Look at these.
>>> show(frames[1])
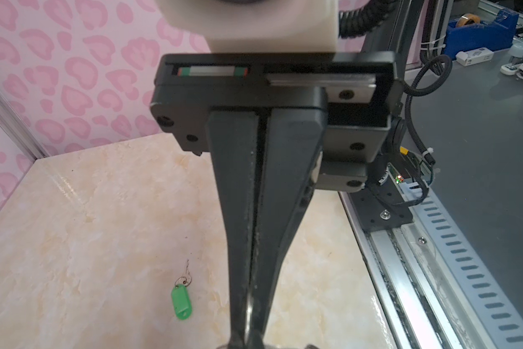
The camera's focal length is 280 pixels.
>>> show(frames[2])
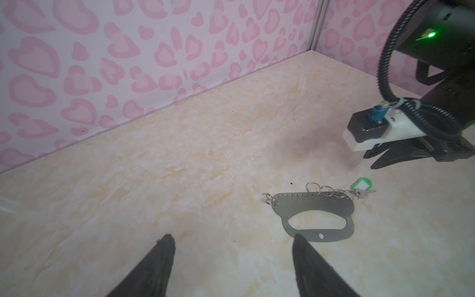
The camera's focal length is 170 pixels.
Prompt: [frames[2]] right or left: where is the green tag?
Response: Right.

